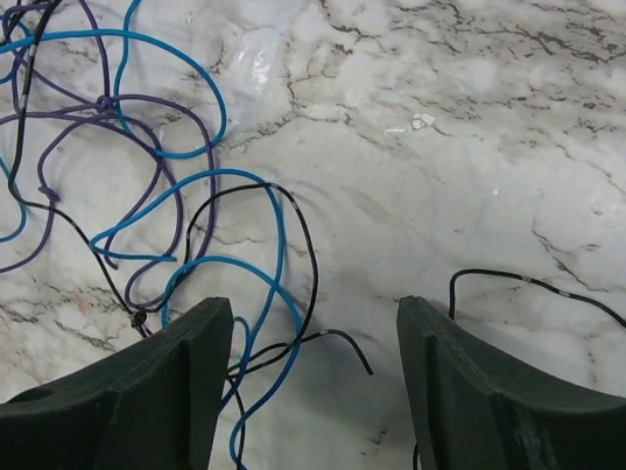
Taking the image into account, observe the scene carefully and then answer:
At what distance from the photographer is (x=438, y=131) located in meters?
0.149

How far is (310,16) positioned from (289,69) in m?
0.019

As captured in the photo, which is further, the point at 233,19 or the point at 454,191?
the point at 233,19

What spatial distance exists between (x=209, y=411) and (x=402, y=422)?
7.2 centimetres

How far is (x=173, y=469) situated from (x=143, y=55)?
15.6 centimetres

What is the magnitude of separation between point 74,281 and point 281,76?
128 mm

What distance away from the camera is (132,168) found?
19.1 cm

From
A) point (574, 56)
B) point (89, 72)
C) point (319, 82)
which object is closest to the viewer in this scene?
point (574, 56)

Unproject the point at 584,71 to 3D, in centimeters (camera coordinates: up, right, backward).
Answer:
(4.9, 8.2, -13.4)

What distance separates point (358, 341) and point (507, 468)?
104 mm

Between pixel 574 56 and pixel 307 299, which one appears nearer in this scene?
pixel 574 56

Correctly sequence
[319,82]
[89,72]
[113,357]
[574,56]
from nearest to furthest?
[113,357]
[574,56]
[319,82]
[89,72]

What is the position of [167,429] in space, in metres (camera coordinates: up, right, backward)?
(-0.040, -0.030, -0.093)

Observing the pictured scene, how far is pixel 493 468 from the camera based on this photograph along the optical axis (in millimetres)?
64

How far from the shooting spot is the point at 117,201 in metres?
0.194

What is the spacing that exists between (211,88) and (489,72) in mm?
98

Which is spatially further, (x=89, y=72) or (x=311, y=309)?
(x=89, y=72)

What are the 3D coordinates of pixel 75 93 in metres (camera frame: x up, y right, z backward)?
(0.060, -0.101, -0.199)

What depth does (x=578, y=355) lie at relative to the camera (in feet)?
0.452

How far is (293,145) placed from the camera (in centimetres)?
16.7

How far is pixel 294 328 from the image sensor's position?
170 millimetres

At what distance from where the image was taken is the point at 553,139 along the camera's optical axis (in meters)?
0.138

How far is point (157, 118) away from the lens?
185 millimetres
